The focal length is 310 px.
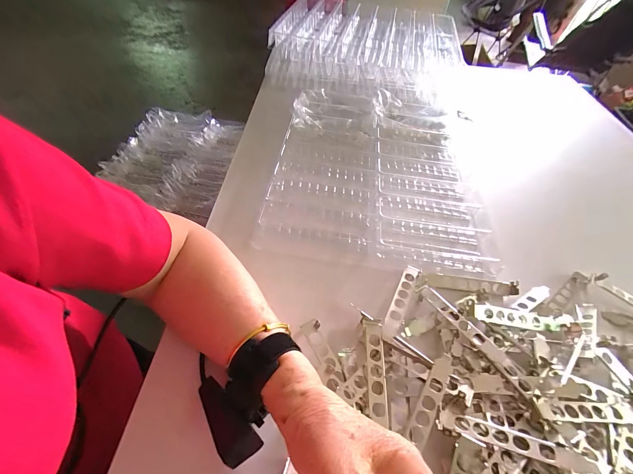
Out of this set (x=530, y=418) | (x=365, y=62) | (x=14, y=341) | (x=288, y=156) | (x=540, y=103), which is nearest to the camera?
(x=14, y=341)

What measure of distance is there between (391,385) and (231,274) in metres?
0.197

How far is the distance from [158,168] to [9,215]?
61.9cm

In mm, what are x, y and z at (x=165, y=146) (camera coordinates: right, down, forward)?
(-403, -243, 816)

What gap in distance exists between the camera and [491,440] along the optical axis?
0.264 meters

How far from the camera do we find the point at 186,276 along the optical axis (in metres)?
0.289

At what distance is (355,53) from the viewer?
2.158 ft

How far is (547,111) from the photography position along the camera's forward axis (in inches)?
38.45

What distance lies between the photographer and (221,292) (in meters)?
0.283

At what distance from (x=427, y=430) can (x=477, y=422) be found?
0.160ft

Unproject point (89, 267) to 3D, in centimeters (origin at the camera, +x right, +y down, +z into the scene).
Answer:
(-17.8, 2.4, 23.9)

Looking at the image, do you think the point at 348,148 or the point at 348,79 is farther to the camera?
the point at 348,79

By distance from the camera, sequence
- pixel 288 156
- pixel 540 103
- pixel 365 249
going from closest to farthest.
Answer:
pixel 365 249 < pixel 288 156 < pixel 540 103

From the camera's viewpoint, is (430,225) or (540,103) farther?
(540,103)

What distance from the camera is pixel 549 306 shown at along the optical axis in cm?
38.4

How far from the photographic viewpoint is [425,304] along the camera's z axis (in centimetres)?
38.4

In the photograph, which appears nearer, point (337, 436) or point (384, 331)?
point (337, 436)

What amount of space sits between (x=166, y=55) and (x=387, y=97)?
225.1 cm

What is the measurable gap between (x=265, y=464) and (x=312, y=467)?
0.110 meters

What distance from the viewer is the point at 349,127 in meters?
0.586

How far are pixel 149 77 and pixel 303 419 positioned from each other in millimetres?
2532

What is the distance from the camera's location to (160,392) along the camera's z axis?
0.292 m

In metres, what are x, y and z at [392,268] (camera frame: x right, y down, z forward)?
(0.104, 0.044, 0.418)
